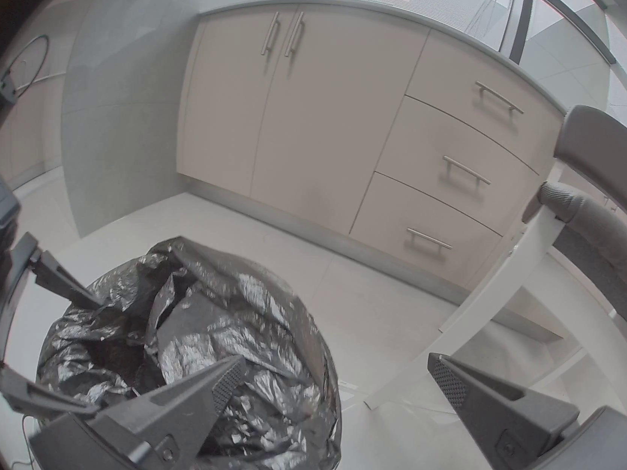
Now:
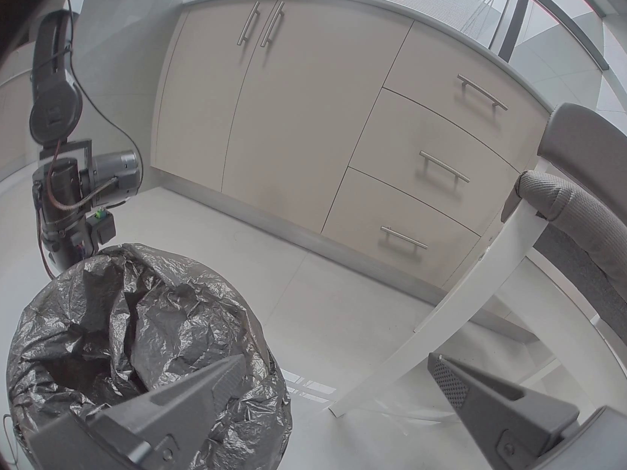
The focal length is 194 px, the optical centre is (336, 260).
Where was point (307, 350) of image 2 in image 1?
[340, 347]
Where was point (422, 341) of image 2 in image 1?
[460, 329]
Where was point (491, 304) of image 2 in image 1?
[514, 303]
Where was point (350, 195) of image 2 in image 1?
[377, 198]
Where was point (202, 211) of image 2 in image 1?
[230, 215]
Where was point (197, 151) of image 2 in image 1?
[226, 158]
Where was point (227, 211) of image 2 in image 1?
[255, 215]
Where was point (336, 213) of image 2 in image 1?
[364, 215]
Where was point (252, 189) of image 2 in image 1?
[281, 194]
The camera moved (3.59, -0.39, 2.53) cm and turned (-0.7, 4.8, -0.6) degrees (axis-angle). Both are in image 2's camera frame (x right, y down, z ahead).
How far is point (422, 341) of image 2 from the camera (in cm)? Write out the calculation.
Match in image 1: (460, 329)
Lens distortion: too large to triangulate
Depth by eye: about 17.4 cm
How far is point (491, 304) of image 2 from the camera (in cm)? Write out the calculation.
Match in image 1: (514, 303)
Lens distortion: too large to triangulate
Depth by eye: about 62.3 cm
